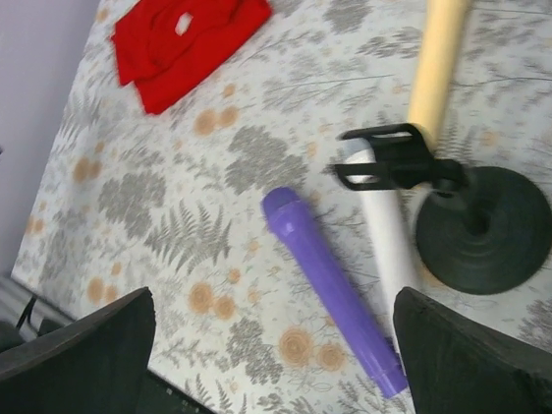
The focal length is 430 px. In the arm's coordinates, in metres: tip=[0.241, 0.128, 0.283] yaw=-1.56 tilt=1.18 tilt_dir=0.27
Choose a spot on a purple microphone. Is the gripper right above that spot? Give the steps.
Purple microphone: pixel (294, 226)
Going straight down, the gripper lands at: (443, 320)
Error right in the image ≈ -0.127 m
Error up in the image ≈ 0.095 m
Image right, in the arm's axes = (cos(yaw), sin(yaw)) = (cos(-1.56), sin(-1.56)) = (0.011, -1.000)
Image up, in the arm's axes = (-sin(yaw), cos(yaw)) = (1.000, 0.011)
Move = error right × image right + error up × image up = -0.127 × (0.011, -1.000) + 0.095 × (1.000, 0.011) = (0.094, 0.128) m
Goal = tip + move = (0.241, 0.128) + (0.094, 0.128) = (0.335, 0.256) m
Length of the move = √(0.094² + 0.128²) = 0.159 m
Lined up (within 0.02 m)? 0.159 ≥ 0.02, so no
